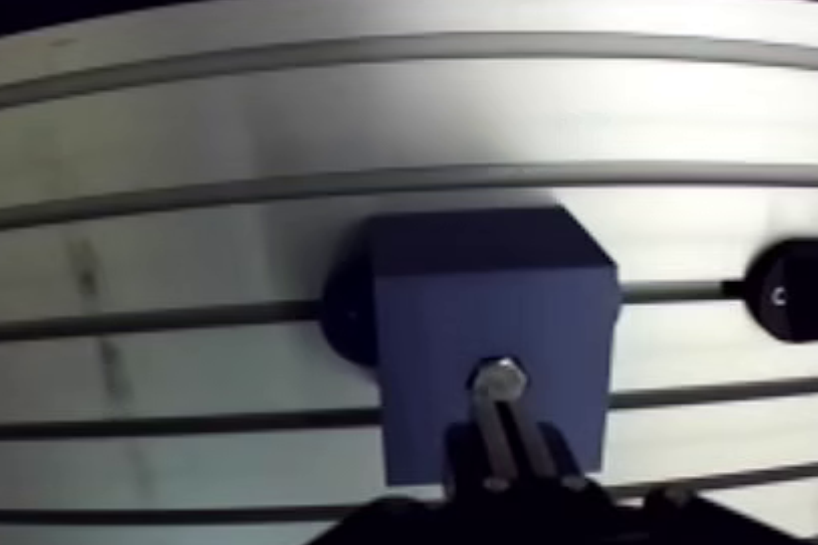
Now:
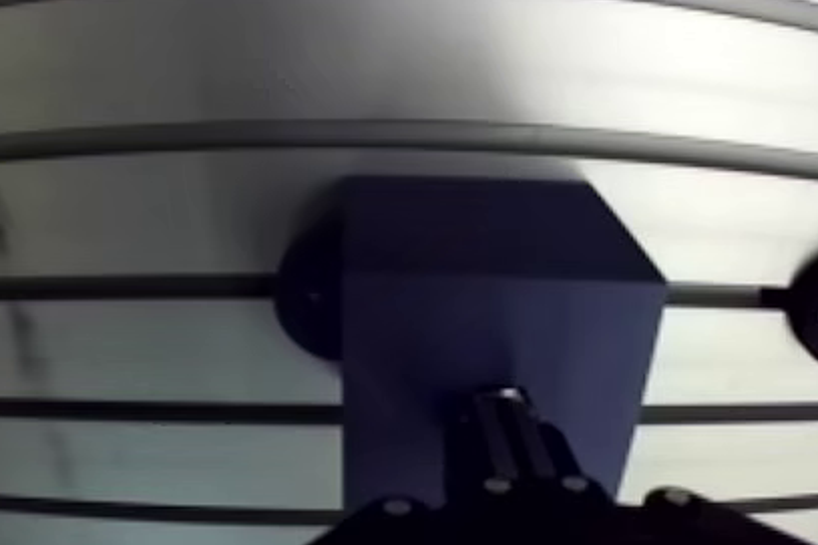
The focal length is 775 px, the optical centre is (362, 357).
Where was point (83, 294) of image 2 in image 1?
[161, 327]
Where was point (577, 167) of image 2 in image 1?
[553, 194]
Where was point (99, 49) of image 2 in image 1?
[170, 124]
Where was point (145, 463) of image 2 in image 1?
[216, 471]
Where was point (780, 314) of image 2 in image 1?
[740, 303]
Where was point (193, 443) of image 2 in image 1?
[257, 450]
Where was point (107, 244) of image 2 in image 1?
[181, 282]
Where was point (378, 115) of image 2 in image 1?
[394, 165]
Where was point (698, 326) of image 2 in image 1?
[668, 319]
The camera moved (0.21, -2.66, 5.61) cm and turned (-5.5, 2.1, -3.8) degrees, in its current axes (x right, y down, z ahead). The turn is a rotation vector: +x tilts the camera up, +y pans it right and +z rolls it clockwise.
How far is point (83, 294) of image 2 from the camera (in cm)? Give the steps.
Same point in image 1: (161, 327)
Lens distortion: too large to triangulate
Estimated depth ~ 25.1 cm
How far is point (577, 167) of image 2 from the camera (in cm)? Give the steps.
Same point in image 1: (553, 194)
Lens distortion: too large to triangulate
Estimated depth ~ 22.4 cm
